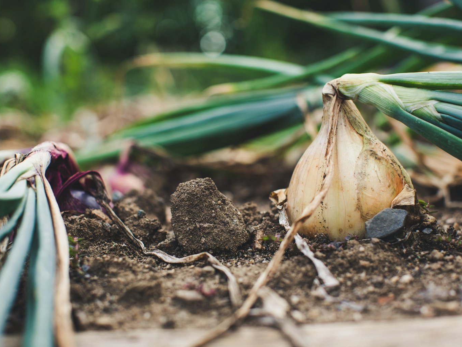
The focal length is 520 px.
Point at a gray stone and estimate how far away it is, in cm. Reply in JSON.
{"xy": [386, 223], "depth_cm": 30.0}
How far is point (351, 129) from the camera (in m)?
0.323
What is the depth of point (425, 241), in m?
0.312
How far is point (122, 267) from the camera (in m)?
0.296
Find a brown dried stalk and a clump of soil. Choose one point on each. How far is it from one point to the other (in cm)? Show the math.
Brown dried stalk: pixel (176, 260), depth ≈ 31.2 cm
Clump of soil: pixel (205, 218), depth ≈ 32.7 cm
Gap across the image ≈ 2.9 cm
Depth gap = 32.7 - 31.2 = 1.5 cm
Straight-line distance = sqrt(gap across the image^2 + depth gap^2) = sqrt(2.9^2 + 1.5^2) = 3.3 cm
